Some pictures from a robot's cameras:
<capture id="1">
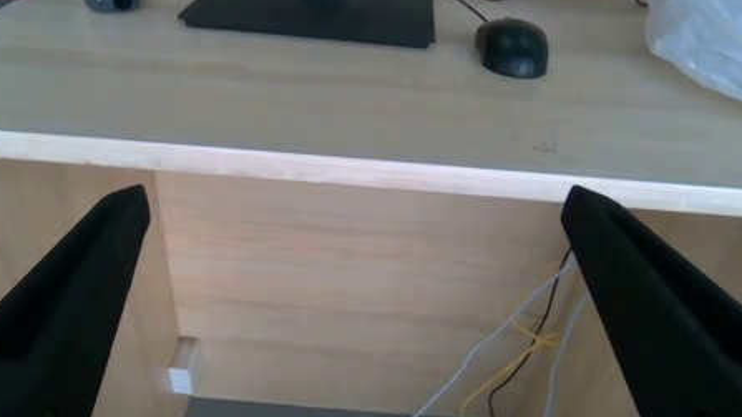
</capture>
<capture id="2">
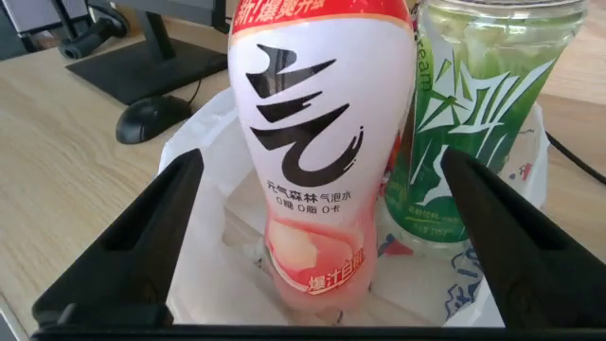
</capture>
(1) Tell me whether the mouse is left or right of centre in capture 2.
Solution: left
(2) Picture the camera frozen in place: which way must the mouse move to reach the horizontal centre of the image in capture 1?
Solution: left
